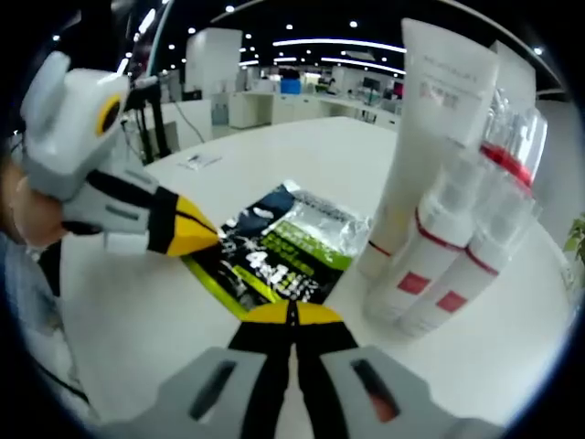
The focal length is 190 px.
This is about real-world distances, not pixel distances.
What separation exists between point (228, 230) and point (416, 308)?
0.167 meters

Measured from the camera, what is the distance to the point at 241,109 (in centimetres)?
287.3

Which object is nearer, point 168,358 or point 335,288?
point 168,358

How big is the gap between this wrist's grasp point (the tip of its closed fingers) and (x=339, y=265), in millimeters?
41

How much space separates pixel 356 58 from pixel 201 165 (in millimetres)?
5689

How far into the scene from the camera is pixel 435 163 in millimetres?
70

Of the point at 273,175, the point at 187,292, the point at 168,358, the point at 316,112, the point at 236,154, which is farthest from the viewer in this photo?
the point at 316,112

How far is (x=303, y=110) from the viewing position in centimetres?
228.0

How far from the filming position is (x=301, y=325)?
0.263 ft

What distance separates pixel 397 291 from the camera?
0.286 ft

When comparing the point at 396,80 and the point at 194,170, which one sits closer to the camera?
the point at 194,170

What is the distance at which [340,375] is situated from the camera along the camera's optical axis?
0.143 feet

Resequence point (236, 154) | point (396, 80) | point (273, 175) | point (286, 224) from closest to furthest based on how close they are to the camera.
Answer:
point (286, 224) < point (273, 175) < point (236, 154) < point (396, 80)

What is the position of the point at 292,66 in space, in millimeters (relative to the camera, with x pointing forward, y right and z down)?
(4172, -18, -4267)

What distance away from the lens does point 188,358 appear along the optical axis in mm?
84

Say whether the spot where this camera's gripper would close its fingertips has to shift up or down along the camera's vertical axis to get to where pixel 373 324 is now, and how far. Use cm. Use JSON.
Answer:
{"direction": "down", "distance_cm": 2.3}

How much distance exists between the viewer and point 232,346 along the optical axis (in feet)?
0.206

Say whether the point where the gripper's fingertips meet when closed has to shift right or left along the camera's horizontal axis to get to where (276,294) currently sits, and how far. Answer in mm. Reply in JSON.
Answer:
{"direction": "left", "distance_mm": 24}

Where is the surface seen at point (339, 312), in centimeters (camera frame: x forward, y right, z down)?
(12.4, 3.3, 6.9)

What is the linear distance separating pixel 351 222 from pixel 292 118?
2.625 meters

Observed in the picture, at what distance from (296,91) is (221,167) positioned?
2.765m

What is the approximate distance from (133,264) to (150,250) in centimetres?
6.0

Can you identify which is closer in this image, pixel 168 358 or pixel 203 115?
pixel 168 358

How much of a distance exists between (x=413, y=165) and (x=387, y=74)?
5763 millimetres

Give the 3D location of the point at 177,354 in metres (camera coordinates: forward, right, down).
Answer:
(0.084, -0.076, 0.091)

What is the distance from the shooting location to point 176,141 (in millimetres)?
1443

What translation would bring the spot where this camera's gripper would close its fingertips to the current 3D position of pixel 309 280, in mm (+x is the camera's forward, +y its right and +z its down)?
(13, 1, -7)
